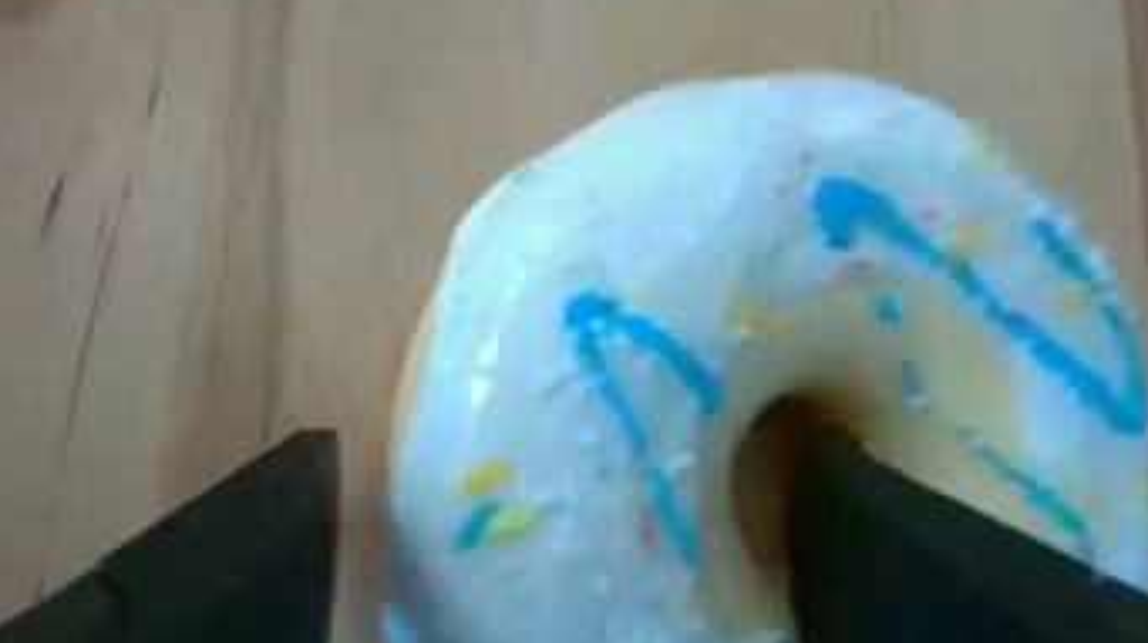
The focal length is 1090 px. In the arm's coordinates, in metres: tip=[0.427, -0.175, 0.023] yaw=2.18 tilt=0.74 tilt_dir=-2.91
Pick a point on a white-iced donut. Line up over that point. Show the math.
White-iced donut: pixel (782, 240)
Going straight down, the gripper lands at: (580, 493)
Error right in the image ≈ 0.012 m
Error up in the image ≈ 0.021 m
Image right, in the arm's axes = (cos(yaw), sin(yaw)) = (cos(2.18), sin(2.18)) = (-0.572, 0.820)
Image up, in the arm's axes = (-sin(yaw), cos(yaw)) = (-0.820, -0.572)
Move = error right × image right + error up × image up = 0.012 × (-0.572, 0.820) + 0.021 × (-0.820, -0.572) = (-0.024, -0.002) m
New position = tip + move = (0.427, -0.175) + (-0.024, -0.002) = (0.403, -0.177) m
Distance to move = √((-0.024)² + (-0.002)²) = 0.024 m
Already lined up (within 0.02 m)? 0.024 ≥ 0.02, so no
